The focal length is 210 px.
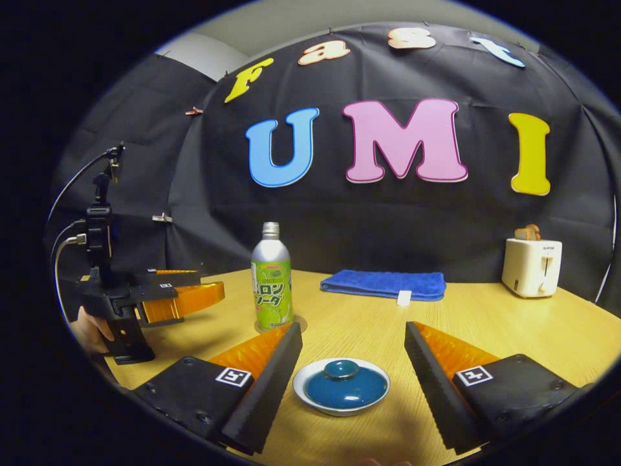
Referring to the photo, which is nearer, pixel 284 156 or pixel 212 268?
pixel 284 156

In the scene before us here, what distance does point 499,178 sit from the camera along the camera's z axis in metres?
0.41

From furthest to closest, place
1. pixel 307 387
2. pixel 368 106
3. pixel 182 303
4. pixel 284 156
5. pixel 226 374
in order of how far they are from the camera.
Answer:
1. pixel 284 156
2. pixel 368 106
3. pixel 182 303
4. pixel 307 387
5. pixel 226 374

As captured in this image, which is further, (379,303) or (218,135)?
(218,135)

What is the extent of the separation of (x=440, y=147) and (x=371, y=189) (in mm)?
272

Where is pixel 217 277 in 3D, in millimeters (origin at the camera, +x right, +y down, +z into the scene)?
(-372, 190, 738)

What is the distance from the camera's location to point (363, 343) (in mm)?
271

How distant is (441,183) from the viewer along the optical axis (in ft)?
1.68

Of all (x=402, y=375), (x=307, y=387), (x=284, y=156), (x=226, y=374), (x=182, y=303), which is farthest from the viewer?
(x=284, y=156)

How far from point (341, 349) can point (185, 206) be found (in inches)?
33.52

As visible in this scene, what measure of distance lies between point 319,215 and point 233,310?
461mm

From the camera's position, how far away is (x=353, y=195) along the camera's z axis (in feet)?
2.16

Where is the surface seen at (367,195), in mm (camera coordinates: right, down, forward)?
(180, -137, 636)

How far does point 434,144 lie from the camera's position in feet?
1.60

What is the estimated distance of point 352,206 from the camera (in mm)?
669

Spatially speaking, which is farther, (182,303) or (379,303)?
(379,303)

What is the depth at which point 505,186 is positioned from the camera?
1.310 feet

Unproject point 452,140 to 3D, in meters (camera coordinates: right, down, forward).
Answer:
(0.403, -0.323, 0.454)

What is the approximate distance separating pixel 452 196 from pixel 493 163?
0.19 m

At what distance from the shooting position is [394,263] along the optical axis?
2.123 ft

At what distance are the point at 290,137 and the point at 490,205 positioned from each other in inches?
29.06

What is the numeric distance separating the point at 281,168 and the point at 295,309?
563mm

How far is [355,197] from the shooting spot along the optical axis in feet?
2.15
